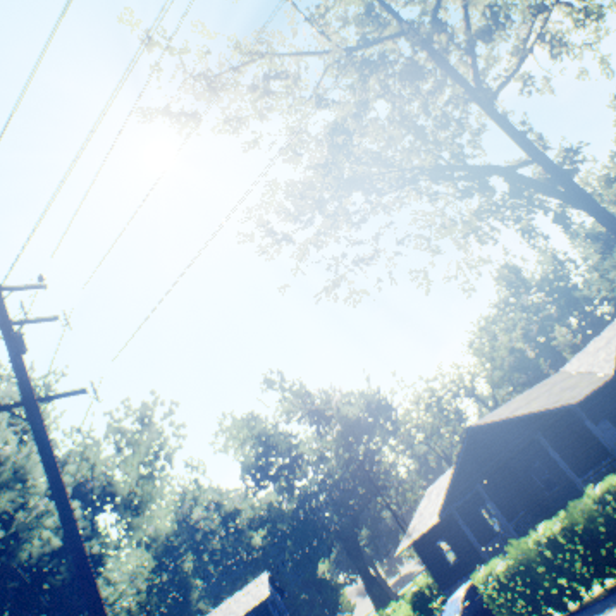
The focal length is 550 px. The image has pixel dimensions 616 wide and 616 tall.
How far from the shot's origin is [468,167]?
70.1ft

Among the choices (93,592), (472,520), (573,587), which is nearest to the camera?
(93,592)

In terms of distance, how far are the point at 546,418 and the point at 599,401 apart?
506cm

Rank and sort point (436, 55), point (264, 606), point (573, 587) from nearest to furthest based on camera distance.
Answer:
point (436, 55) → point (573, 587) → point (264, 606)

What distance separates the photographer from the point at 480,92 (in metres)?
17.2

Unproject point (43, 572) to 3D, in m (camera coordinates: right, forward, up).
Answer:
(-8.91, 20.76, -8.59)

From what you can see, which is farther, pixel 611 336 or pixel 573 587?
pixel 611 336

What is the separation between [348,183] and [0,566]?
17.2 meters

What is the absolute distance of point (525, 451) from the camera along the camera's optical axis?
110 ft

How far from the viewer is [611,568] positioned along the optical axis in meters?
18.3

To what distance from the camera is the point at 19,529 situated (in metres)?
19.5

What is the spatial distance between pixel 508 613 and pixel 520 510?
54.8 ft

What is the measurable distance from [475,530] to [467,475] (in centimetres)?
868

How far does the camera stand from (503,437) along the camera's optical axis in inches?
1132

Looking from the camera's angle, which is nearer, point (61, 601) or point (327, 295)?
point (327, 295)

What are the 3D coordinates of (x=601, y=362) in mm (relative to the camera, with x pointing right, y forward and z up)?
(15829, 30255, -2563)

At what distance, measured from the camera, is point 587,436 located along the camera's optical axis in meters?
30.7

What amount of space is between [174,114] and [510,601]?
20021mm

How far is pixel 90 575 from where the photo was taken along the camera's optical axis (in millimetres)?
8479

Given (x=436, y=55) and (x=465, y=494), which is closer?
(x=436, y=55)

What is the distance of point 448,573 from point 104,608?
1434 inches

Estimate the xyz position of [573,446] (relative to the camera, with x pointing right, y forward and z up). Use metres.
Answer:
(14.49, 31.38, -7.08)

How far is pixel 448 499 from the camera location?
106 ft
